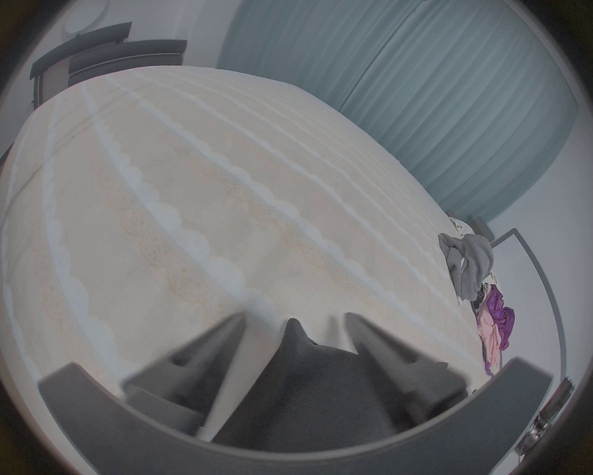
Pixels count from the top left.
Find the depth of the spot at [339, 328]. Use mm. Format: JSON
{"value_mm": 103}

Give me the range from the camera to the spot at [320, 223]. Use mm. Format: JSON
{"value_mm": 153}

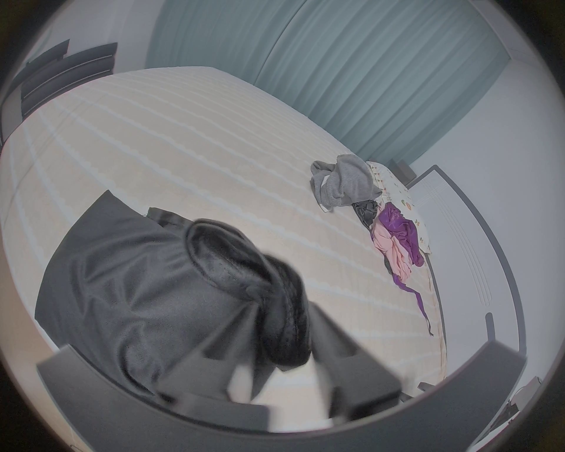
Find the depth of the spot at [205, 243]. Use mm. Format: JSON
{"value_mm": 166}

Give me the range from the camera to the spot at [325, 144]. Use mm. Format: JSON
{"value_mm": 744}

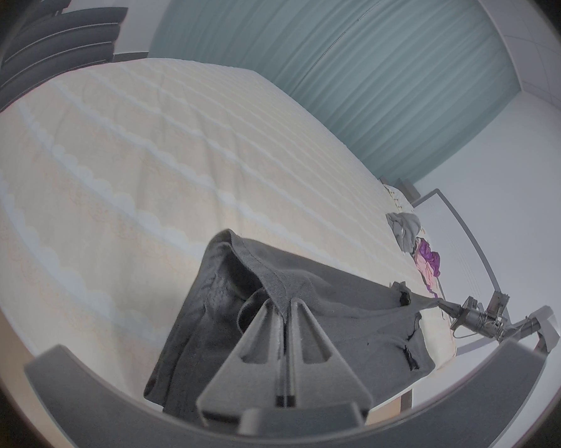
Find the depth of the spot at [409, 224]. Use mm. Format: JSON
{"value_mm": 603}

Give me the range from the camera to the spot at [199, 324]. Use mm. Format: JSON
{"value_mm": 103}

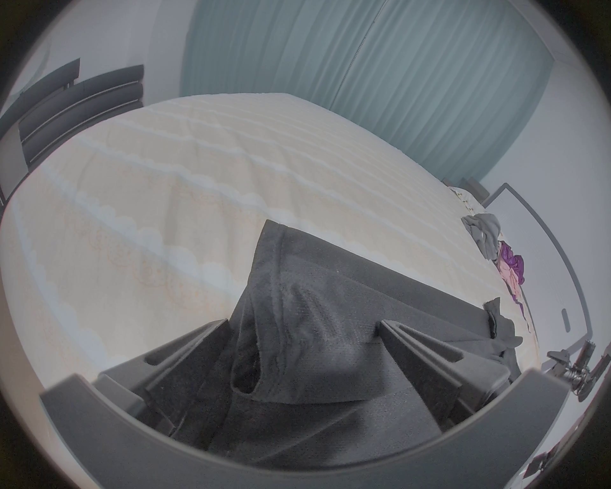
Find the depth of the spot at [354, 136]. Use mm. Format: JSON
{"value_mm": 552}

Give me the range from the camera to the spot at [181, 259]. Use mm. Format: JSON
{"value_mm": 93}

